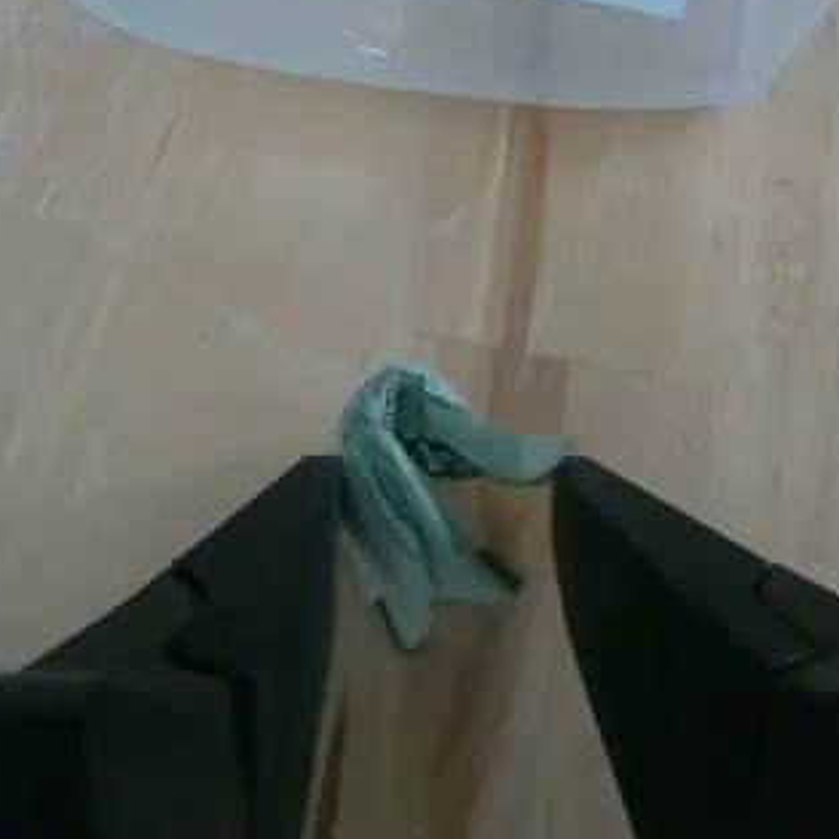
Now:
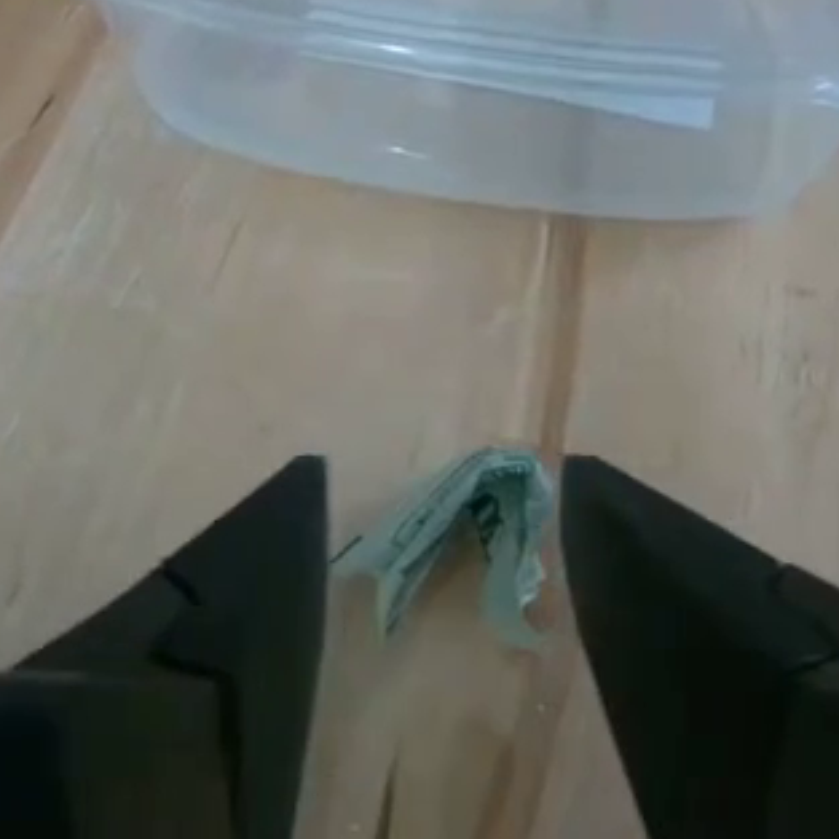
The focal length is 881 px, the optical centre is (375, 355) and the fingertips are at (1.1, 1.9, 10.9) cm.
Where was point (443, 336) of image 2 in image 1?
[397, 234]
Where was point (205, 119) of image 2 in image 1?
[135, 10]
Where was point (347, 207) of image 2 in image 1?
[292, 101]
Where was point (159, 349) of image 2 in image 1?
[85, 258]
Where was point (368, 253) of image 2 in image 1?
[315, 149]
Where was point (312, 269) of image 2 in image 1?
[253, 167]
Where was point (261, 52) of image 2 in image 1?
out of view
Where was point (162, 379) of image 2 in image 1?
[89, 288]
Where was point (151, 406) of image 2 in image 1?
[76, 319]
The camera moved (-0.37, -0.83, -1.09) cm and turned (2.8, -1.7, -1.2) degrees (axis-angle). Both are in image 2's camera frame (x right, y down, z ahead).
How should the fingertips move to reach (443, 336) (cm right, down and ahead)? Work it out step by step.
In image 1: (397, 234)
Lens distortion: small
With the camera's turn undone = (397, 234) rotated by (-2.8, 1.7, 1.2) degrees = (425, 278)
Disparity in y = 278 − 336 = -58 px
Pixels from centre = 278 − 355 = -77 px
Depth = (focal length × move down − pixels from centre × move ahead) ÷ disparity = (881 × (-0.83) − (-77) × (-1.09)) ÷ (-58) = (-731.23 − 83.93) ÷ (-58) = -815.16 ÷ (-58) = 14.1 cm
Right of the camera = (x − centre x) × depth ÷ focal length = (443 − 375) × 14.1 ÷ 881 = 1.1 cm
Down from the camera = (y − centre y) × depth ÷ focal length = (336 − 355) × 14.1 ÷ 881 = -0.3 cm
Offset = (right, down, depth) − fingertips = (1.1, -0.3, 14.1) − (1.1, 1.9, 10.9) = (0.0, -2.2, 3.2) cm
Between the fingers? no
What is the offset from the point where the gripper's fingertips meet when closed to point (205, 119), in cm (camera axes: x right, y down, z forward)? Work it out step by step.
In image 1: (135, 10)
Lens distortion: small
With the camera's turn undone = (135, 10) rotated by (-2.8, 1.7, 1.2) degrees = (173, 57)
Disparity in y = 57 − 119 = -62 px
Pixels from centre = 57 − 355 = -298 px
Depth = (focal length × move down − pixels from centre × move ahead) ÷ disparity = (881 × (-0.83) − (-298) × (-1.09)) ÷ (-62) = (-731.23 − 324.82) ÷ (-62) = -1056.05 ÷ (-62) = 17.0 cm
Right of the camera = (x − centre x) × depth ÷ focal length = (205 − 375) × 17.0 ÷ 881 = -3.3 cm
Down from the camera = (y − centre y) × depth ÷ focal length = (119 − 355) × 17.0 ÷ 881 = -4.6 cm
Offset = (right, down, depth) − fingertips = (-3.3, -4.6, 17.0) − (1.1, 1.9, 10.9) = (-4.4, -6.5, 6.1) cm
Between the fingers? no
